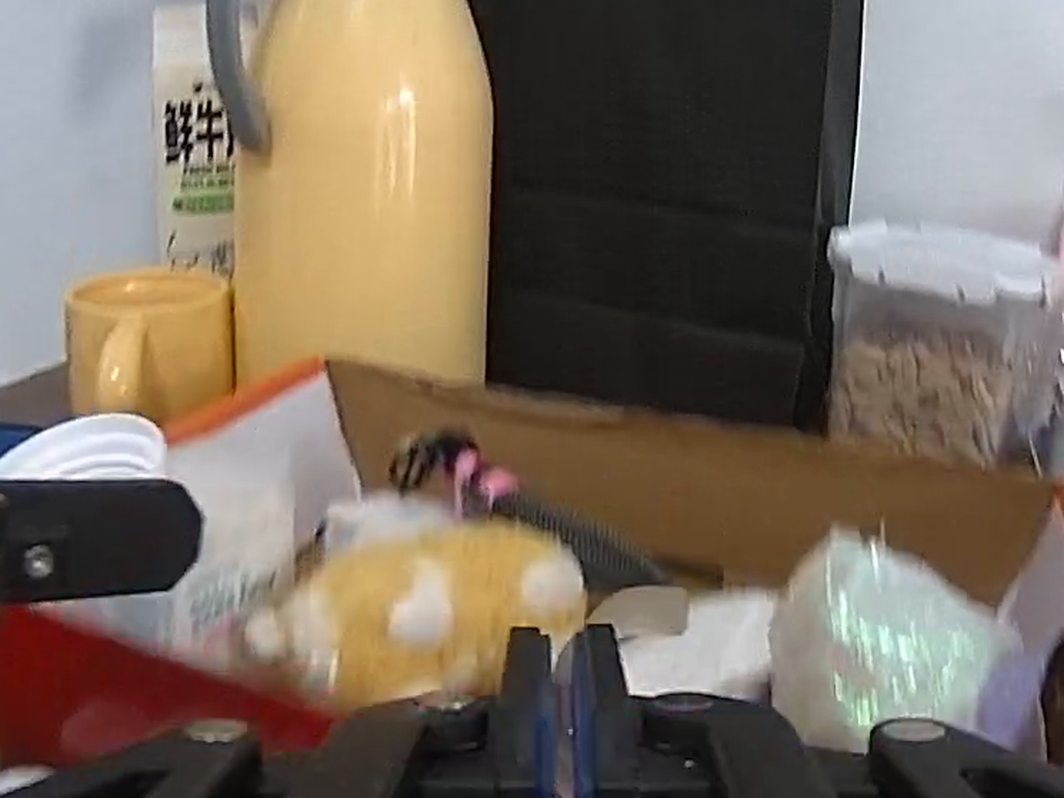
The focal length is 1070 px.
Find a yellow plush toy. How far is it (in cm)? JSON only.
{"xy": [416, 617], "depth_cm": 29.6}
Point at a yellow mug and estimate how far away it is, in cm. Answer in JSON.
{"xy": [146, 340], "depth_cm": 51.2}
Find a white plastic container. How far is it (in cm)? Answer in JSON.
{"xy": [931, 307], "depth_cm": 51.5}
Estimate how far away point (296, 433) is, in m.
0.446
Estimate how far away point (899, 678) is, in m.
0.238
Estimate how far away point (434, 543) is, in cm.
33.3
